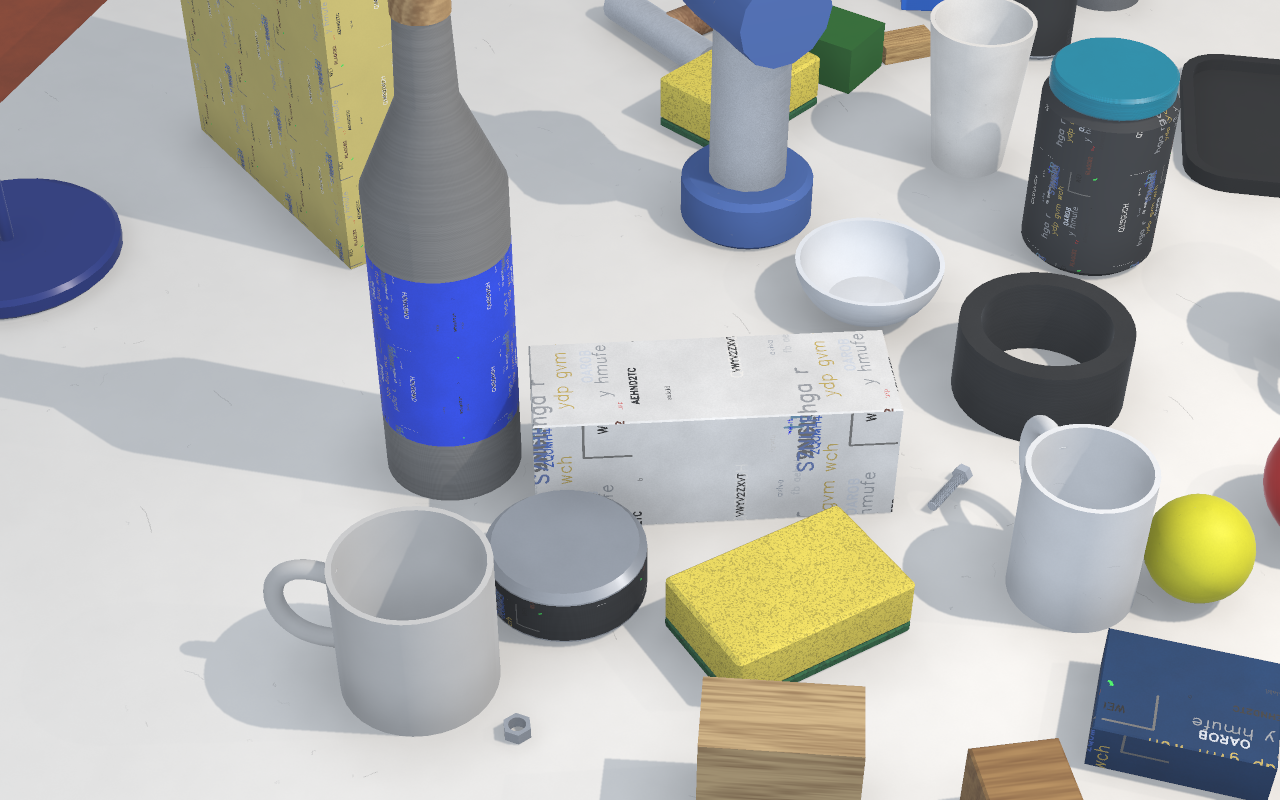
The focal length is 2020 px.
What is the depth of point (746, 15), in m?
1.18
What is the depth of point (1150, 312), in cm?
124.9
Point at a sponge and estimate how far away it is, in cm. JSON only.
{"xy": [790, 601], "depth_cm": 101.1}
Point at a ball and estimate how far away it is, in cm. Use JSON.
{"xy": [1200, 548], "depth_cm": 102.2}
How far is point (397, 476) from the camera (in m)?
1.13
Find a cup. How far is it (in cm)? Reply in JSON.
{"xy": [976, 81], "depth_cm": 130.5}
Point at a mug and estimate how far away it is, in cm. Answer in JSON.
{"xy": [1074, 544], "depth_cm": 100.4}
